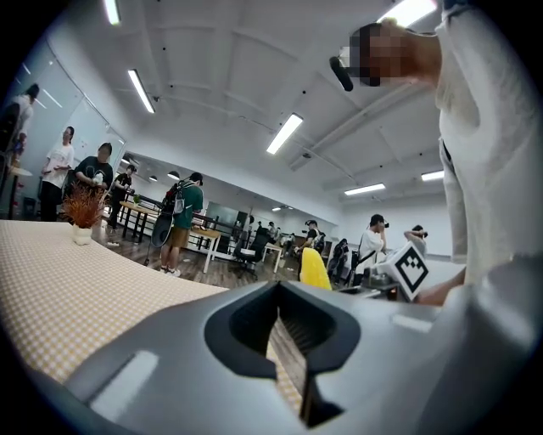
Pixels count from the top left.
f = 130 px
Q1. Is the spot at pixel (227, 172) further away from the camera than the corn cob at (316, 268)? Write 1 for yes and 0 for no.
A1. 1

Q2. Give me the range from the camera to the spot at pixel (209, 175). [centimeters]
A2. I'd estimate 325.3 cm.

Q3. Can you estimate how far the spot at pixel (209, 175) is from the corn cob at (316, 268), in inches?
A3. Straight line: 149.0 in.

